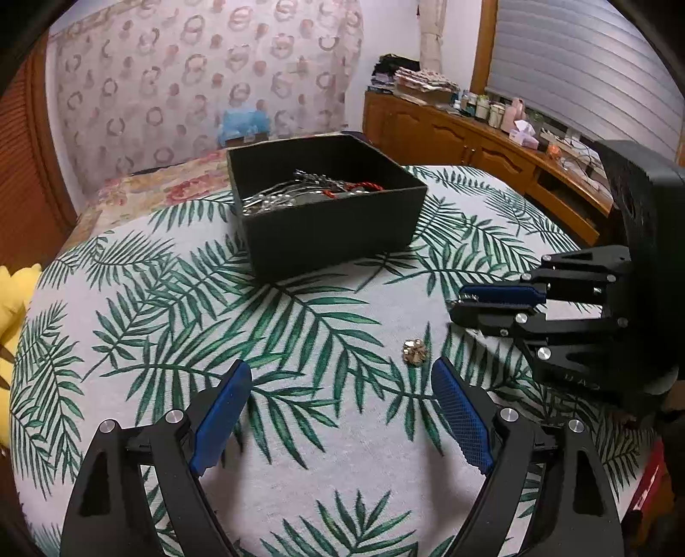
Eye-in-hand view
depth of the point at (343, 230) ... 16.7 cm
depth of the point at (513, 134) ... 93.1 cm
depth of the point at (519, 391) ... 13.3 cm
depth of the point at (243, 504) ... 8.7 cm
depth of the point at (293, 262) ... 16.9 cm
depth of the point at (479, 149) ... 108.9 cm
